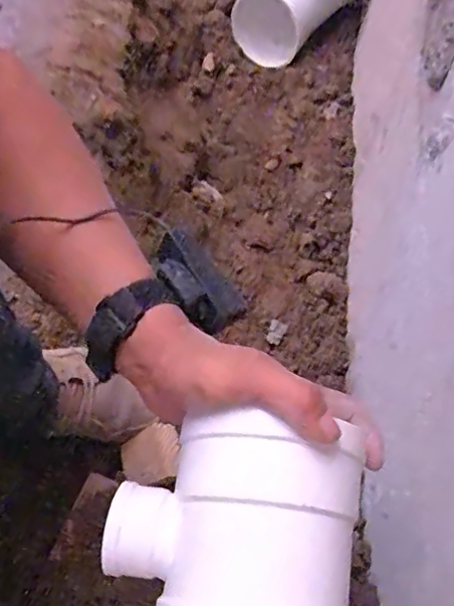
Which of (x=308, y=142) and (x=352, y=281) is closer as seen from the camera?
(x=352, y=281)

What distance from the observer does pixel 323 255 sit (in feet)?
2.54

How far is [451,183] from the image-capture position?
510mm

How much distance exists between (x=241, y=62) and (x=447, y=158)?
22.59 inches

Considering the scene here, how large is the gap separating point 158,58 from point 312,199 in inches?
12.27

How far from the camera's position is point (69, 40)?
761 millimetres

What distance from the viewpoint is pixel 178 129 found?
2.793 feet

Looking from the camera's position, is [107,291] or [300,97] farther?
[300,97]

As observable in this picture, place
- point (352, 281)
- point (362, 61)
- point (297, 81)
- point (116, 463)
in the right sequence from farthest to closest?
point (362, 61) → point (297, 81) → point (352, 281) → point (116, 463)

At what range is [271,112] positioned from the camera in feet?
3.11

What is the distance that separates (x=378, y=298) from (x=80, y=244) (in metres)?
0.39

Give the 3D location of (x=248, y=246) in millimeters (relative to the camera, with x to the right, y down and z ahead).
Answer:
(33, -77, 827)

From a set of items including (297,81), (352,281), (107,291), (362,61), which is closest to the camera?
(107,291)

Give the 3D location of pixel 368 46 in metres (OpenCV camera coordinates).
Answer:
(0.271, -0.479, 1.125)

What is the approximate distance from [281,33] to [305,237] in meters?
0.37

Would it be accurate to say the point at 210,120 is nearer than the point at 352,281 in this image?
No

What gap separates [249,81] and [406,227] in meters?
0.48

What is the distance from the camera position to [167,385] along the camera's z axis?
33.4cm

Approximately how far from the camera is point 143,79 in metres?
0.79

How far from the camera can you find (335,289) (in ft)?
2.40

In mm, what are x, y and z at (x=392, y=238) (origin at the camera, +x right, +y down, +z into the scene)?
(186, -70, 635)

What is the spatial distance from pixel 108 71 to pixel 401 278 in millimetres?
448

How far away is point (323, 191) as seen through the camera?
81.3cm
